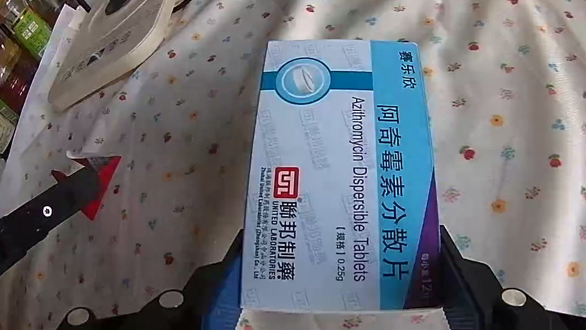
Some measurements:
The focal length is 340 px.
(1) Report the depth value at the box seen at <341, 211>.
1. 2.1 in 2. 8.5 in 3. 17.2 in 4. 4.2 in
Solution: 4
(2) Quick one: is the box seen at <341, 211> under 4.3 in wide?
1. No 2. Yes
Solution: 2
